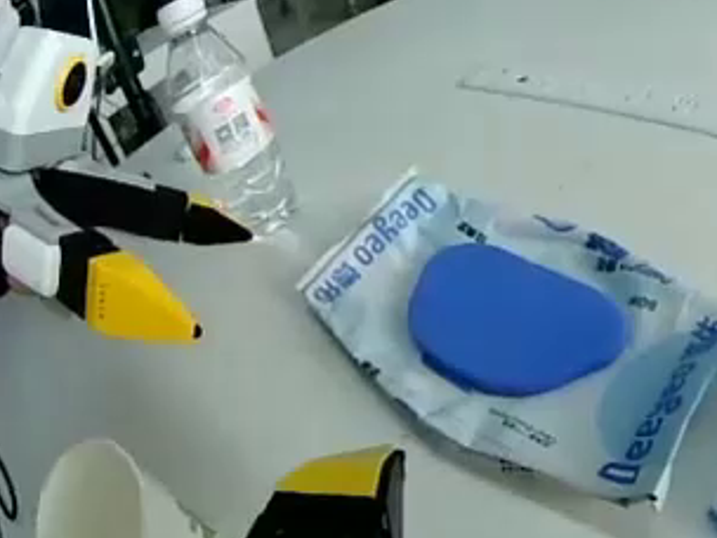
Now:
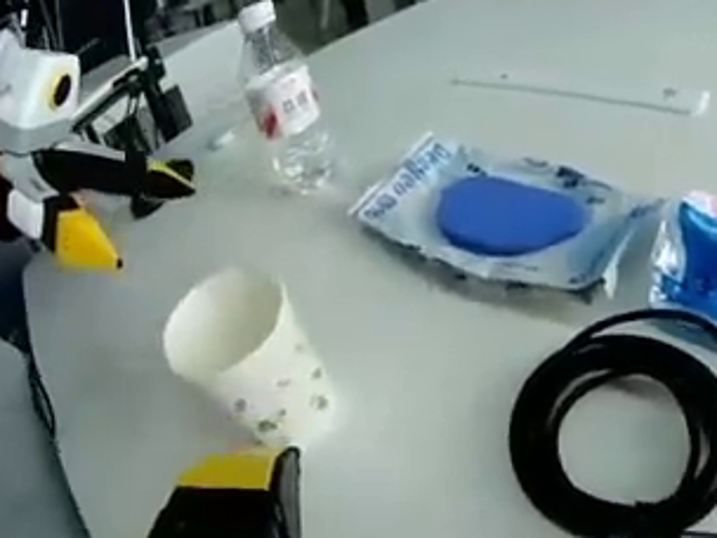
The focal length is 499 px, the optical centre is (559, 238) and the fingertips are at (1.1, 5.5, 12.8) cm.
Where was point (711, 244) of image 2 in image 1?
out of view
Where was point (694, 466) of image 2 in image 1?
out of view
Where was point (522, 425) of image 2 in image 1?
out of view
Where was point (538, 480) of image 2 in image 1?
out of view
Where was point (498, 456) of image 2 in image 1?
out of view
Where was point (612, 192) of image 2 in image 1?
[667, 289]
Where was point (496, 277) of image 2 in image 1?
[483, 448]
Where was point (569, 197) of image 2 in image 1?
[602, 291]
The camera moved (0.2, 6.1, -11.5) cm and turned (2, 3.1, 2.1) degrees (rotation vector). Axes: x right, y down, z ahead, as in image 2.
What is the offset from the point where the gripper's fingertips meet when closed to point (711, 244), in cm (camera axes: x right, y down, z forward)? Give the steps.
Match in image 1: out of view, so can't triangulate
Depth ≈ 26.0 cm
Right of the camera ≈ 8.2 cm
Down from the camera ≈ 0.3 cm
From the fingertips = (right, down, depth) - fingertips = (8.2, 0.3, 26.0) - (1.1, 5.5, 12.8) = (7.1, -5.2, 13.2) cm
Between the fingers? no
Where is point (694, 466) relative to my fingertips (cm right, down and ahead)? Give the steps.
Match in image 1: out of view, so can't triangulate
Depth ≈ 19.0 cm
Right of the camera ≈ 5.7 cm
Down from the camera ≈ 9.6 cm
From the fingertips = (right, down, depth) - fingertips = (5.7, 9.6, 19.0) - (1.1, 5.5, 12.8) = (4.6, 4.1, 6.2) cm
Between the fingers? no
